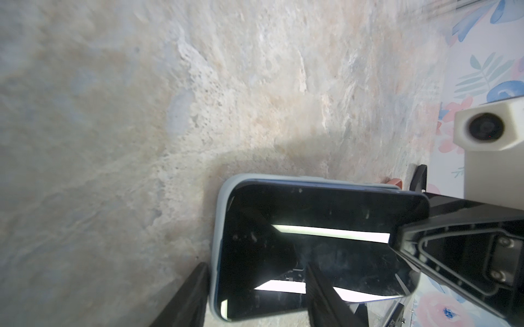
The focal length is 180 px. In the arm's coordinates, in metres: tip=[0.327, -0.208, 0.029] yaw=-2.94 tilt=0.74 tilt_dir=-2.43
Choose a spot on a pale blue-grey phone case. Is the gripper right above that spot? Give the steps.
Pale blue-grey phone case: at (220, 226)
Where the gripper would land: (249, 267)
Offset right in the picture ≈ -0.014 m
Offset up in the picture ≈ 0.023 m
Picture right, in the arm's axes = (cos(yaw), sin(yaw)) = (cos(-2.94), sin(-2.94)) = (-0.980, -0.200)
Picture up, in the arm's axes = (-sin(yaw), cos(yaw)) = (0.200, -0.980)
Move = offset right · picture right + offset up · picture up = -0.014 · (-0.980, -0.200) + 0.023 · (0.200, -0.980) = (0.018, -0.020) m
Target = tip + move = (0.327, -0.208) + (0.018, -0.020) = (0.345, -0.228) m
Length of the move = √(0.018² + (-0.020)²) = 0.027 m
Lined up (within 0.02 m)? 0.027 ≥ 0.02, so no
